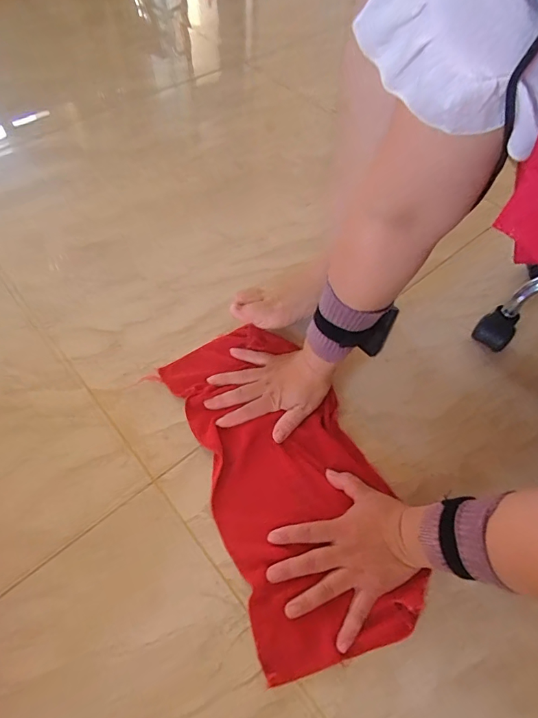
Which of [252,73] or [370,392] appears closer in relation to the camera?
[370,392]

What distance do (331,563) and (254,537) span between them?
8.9 centimetres

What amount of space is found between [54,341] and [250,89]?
772 mm

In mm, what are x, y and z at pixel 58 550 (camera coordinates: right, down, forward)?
(-237, 216, 485)

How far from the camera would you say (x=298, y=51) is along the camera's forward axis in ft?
3.645

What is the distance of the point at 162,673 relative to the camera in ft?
1.399

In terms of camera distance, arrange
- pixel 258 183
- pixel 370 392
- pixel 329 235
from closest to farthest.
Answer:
1. pixel 370 392
2. pixel 329 235
3. pixel 258 183

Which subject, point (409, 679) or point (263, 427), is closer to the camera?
point (409, 679)

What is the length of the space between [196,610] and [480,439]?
405 millimetres

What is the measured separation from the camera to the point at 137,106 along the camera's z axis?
0.943 m

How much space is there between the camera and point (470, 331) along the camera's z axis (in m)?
0.662

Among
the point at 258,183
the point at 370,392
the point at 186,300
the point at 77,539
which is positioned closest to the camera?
the point at 77,539

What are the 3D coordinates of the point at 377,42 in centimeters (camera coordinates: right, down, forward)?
(7.1, -20.7, 28.2)

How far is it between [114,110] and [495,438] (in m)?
0.981

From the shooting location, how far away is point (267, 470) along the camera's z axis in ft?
1.753

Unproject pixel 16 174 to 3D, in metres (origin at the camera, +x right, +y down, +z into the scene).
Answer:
(-0.487, -0.357, 0.831)

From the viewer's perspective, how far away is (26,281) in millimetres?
683

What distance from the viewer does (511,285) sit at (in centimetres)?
71.1

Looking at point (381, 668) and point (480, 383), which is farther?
point (480, 383)

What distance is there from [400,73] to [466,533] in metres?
0.363

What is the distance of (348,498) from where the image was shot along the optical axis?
507 millimetres

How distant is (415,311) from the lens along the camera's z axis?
663 millimetres

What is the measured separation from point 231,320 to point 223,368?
0.087m
